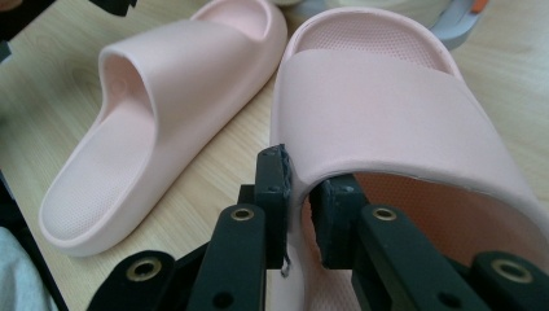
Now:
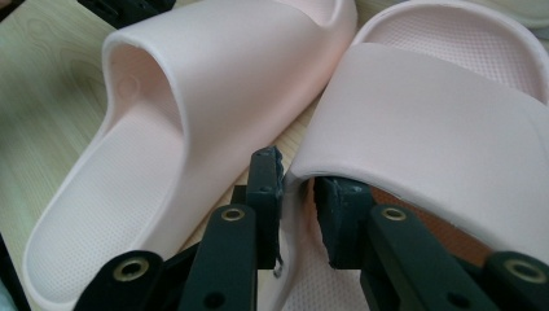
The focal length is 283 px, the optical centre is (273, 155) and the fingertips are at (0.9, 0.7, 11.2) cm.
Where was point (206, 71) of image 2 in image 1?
[168, 72]
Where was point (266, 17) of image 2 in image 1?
[213, 35]
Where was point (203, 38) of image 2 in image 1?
[168, 51]
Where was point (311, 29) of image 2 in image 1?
[248, 42]
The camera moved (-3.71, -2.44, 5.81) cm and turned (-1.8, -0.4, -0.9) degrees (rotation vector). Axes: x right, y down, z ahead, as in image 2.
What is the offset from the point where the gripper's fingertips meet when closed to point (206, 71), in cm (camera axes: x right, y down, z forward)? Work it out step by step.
In image 1: (168, 72)
Lens distortion: small
Corrected for the turn = (168, 72) rotated by (1.8, 0.4, 0.9) degrees = (171, 61)
Shift in x = 171 - 206 = -35 px
Pixels from centre = 171 - 273 = -102 px
Depth = (focal length · move right - pixels from centre · move ahead) / shift = (283 · (-3.71) - (-102) · 5.81) / (-35) = (-1049.93 - (-592.62)) / (-35) = -457.31 / (-35) = 13.1 cm
Right of the camera = (x - centre x) · depth / focal length = (206 - 273) · 13.1 / 283 = -3.1 cm
Down from the camera = (y - centre y) · depth / focal length = (71 - 155) · 13.1 / 283 = -3.9 cm
From the fingertips = (right, down, depth) - fingertips = (-3.1, -3.9, 13.1) - (0.9, 0.7, 11.2) = (-4.0, -4.6, 1.9) cm
If I closed now, would that point be between the fingertips? no
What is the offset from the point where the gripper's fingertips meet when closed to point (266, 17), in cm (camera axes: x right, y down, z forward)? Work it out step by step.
In image 1: (213, 35)
Lens distortion: small
Corrected for the turn = (213, 35) rotated by (1.8, 0.4, 0.9) degrees = (216, 24)
Shift in x = 216 - 266 = -50 px
Pixels from centre = 216 - 273 = -57 px
Depth = (focal length · move right - pixels from centre · move ahead) / shift = (283 · (-3.71) - (-57) · 5.81) / (-50) = (-1049.93 - (-331.17)) / (-50) = -718.76 / (-50) = 14.4 cm
Right of the camera = (x - centre x) · depth / focal length = (266 - 273) · 14.4 / 283 = -0.4 cm
Down from the camera = (y - centre y) · depth / focal length = (17 - 155) · 14.4 / 283 = -7.0 cm
From the fingertips = (right, down, depth) - fingertips = (-0.4, -7.0, 14.4) - (0.9, 0.7, 11.2) = (-1.3, -7.7, 3.2) cm
If I closed now, would that point be between the fingertips? no
